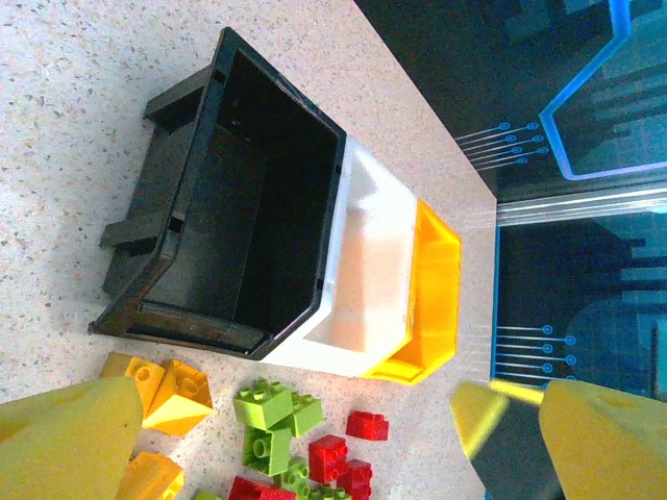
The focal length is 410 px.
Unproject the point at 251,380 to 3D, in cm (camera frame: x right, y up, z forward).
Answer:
(-6.6, -10.5, 32.5)

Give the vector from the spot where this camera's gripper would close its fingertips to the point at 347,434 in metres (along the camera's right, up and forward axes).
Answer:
(0.013, -0.156, 0.322)

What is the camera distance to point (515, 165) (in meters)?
0.764

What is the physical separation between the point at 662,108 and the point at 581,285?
1.123 ft

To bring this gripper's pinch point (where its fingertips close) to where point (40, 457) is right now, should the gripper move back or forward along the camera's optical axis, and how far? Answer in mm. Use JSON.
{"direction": "back", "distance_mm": 29}

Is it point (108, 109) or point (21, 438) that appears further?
point (108, 109)

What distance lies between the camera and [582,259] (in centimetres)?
79.7

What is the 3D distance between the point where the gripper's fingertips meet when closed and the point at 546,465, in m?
0.133

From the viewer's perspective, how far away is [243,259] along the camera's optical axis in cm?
32.4

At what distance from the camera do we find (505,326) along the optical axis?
84.2 centimetres

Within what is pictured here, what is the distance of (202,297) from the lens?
0.960 feet

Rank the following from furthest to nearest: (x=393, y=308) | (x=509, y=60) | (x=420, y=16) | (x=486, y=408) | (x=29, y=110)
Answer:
(x=509, y=60), (x=420, y=16), (x=393, y=308), (x=29, y=110), (x=486, y=408)

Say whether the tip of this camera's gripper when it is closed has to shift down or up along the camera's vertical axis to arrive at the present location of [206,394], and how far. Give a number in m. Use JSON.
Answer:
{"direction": "down", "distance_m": 0.062}

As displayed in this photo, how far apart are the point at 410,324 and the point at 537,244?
2.030 ft

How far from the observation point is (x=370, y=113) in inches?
19.70

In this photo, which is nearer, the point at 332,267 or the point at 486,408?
the point at 486,408

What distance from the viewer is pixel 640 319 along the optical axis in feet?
2.316

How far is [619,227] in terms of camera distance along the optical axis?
2.545 ft

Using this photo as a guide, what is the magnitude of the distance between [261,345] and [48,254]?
0.137 metres

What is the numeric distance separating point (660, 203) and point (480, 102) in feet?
1.362

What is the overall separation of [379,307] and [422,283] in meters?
0.119

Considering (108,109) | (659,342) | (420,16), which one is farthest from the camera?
(659,342)

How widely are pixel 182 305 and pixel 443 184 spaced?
0.500m

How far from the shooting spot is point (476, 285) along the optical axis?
29.60 inches

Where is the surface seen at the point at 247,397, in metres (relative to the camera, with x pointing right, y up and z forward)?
(-0.065, -0.112, 0.305)

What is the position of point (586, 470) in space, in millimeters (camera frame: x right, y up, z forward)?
(49, -42, 77)

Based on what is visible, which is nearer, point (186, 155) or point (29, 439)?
point (29, 439)
